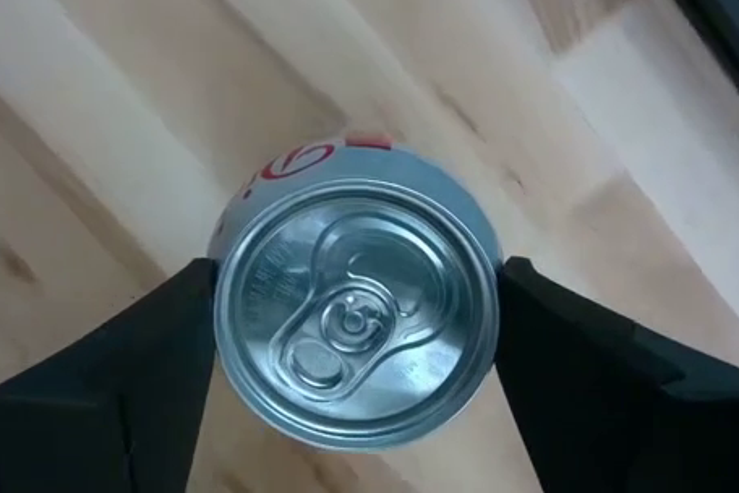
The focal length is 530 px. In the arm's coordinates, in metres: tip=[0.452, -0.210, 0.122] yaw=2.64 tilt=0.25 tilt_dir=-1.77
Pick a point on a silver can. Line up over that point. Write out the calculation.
Silver can: pixel (355, 312)
Going straight down, the gripper lands at: (364, 289)
Gap right in the picture: about -0.002 m
Gap up in the picture: about -0.003 m
Picture right, in the arm's axes = (cos(yaw), sin(yaw)) = (cos(2.64), sin(2.64)) = (-0.877, 0.481)
Picture up, in the arm's axes = (-sin(yaw), cos(yaw)) = (-0.481, -0.877)
Move = gap right * picture right + gap up * picture up = -0.002 * (-0.877, 0.481) + (-0.003) * (-0.481, -0.877) = (0.003, 0.002) m
Goal = tip + move = (0.452, -0.210) + (0.003, 0.002) = (0.455, -0.208) m
Distance to move = sqrt(0.003^2 + 0.002^2) = 0.004 m
Lined up to begin with (within 0.02 m)? 0.004 < 0.02, so yes
